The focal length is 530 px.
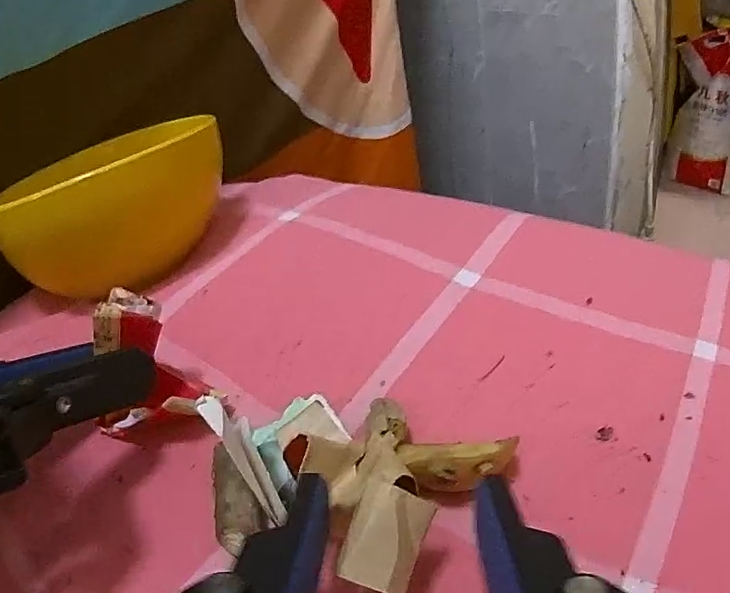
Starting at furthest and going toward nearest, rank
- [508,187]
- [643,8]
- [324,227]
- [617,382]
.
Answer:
1. [508,187]
2. [643,8]
3. [324,227]
4. [617,382]

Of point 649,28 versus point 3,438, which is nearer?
point 3,438

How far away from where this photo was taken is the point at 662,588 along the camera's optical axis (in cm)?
10.4

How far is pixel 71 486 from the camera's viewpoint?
0.159m

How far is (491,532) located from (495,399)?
0.078 meters

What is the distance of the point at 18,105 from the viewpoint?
9.25 inches

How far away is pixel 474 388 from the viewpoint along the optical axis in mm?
176

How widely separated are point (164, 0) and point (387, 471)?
323 millimetres

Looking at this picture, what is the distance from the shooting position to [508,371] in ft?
0.589

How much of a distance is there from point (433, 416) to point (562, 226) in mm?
134

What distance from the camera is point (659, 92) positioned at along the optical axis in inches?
20.19

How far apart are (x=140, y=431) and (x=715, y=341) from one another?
223mm

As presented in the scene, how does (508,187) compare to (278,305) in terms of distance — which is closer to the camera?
(278,305)

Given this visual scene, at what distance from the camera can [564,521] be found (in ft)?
0.422

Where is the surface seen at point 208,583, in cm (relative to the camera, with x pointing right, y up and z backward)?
(-2.7, -4.6, -7.4)

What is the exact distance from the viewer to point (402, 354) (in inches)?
7.71

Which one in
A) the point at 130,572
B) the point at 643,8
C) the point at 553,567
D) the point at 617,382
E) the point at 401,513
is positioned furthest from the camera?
the point at 643,8

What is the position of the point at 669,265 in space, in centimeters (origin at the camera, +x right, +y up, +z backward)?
(14.0, 1.7, -21.3)

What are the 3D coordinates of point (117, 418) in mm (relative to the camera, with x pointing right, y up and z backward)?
(-92, -43, -175)

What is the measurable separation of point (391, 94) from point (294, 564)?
1.502 ft

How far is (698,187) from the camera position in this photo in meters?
1.245

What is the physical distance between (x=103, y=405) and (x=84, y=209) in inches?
4.10

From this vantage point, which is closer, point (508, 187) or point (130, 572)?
point (130, 572)
